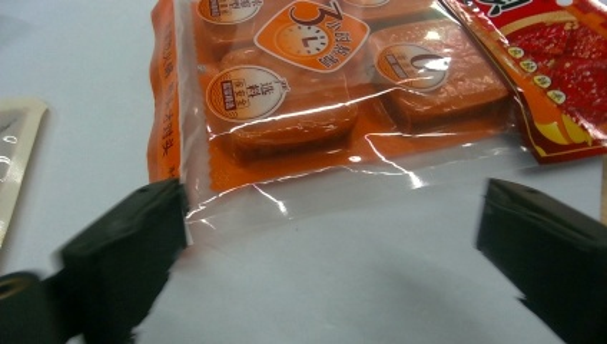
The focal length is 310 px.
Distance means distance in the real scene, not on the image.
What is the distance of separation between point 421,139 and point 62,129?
0.614ft

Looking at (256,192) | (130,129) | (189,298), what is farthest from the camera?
(130,129)

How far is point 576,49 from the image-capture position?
164 millimetres

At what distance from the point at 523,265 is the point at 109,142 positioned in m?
0.18

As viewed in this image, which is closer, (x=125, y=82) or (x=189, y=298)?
(x=189, y=298)

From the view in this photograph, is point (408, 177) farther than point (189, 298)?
Yes

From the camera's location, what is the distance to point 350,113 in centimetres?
14.3

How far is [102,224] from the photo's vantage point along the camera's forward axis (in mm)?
66

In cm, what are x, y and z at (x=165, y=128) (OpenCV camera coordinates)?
(-6.7, -2.1, 15.1)

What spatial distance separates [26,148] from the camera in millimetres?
154

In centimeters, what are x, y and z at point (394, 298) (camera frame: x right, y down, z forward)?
(3.6, 5.0, 12.1)

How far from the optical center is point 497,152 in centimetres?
15.1

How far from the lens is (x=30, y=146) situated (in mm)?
155

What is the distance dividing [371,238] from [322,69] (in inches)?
3.26

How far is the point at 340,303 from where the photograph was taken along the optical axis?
0.12 meters

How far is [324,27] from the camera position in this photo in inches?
6.51

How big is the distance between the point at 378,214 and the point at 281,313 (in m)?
0.06
